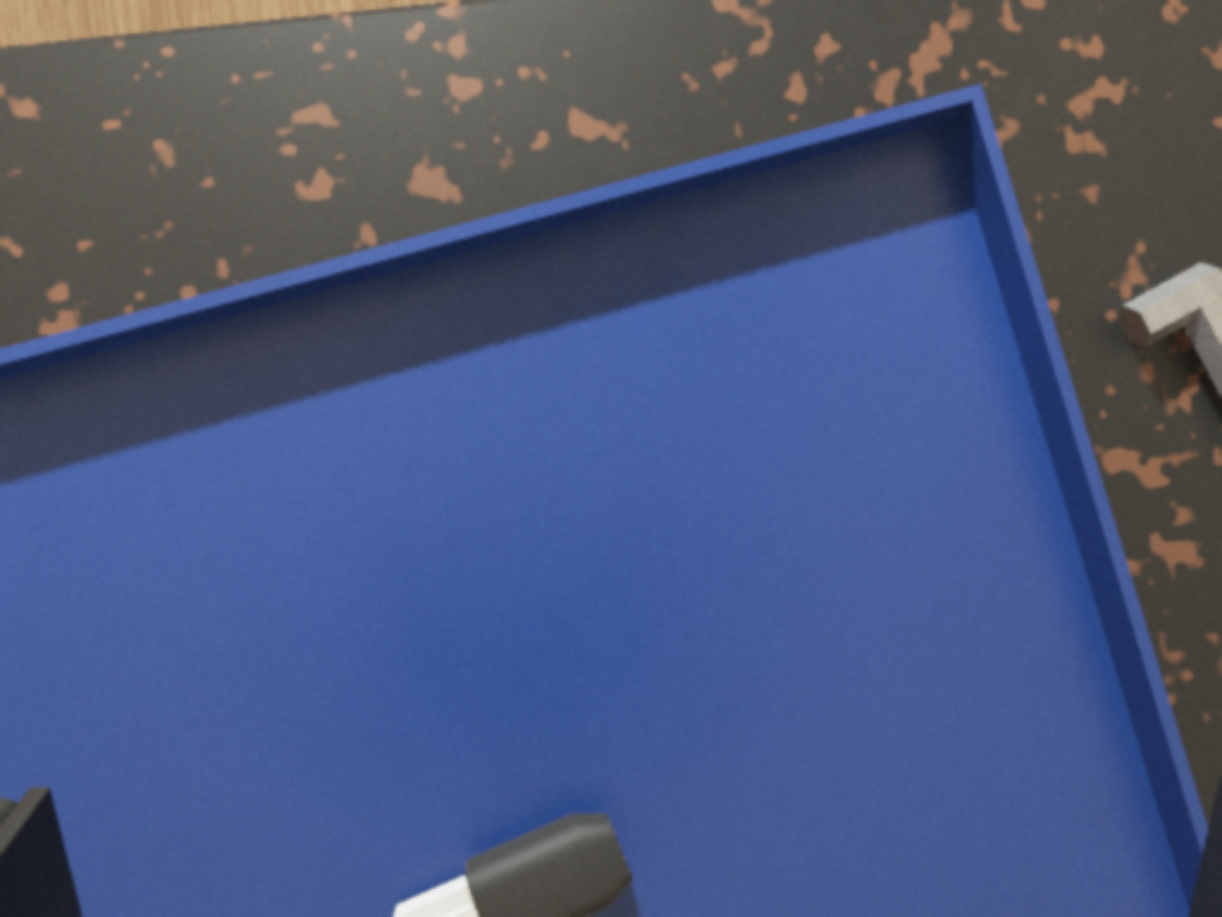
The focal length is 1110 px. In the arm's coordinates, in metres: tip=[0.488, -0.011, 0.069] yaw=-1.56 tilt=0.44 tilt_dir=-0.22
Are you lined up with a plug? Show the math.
Plug: at (535, 875)
Spot straight below the gripper: (565, 669)
Gap right in the picture ~ -0.007 m
Gap up in the picture ~ -0.035 m
Picture right, in the arm's axes = (cos(yaw), sin(yaw)) = (cos(-1.56), sin(-1.56)) = (0.011, -1.000)
Picture up, in the arm's axes = (-sin(yaw), cos(yaw)) = (1.000, 0.011)
Move = gap right * picture right + gap up * picture up = -0.007 * (0.011, -1.000) + (-0.035) * (1.000, 0.011) = (-0.035, 0.007) m
Goal = tip + move = (0.488, -0.011) + (-0.035, 0.007) = (0.453, -0.004) m
Length of the move = sqrt((-0.035)**2 + 0.007**2) = 0.036 m
Lined up (within 0.02 m)? 0.036 >= 0.02, so no
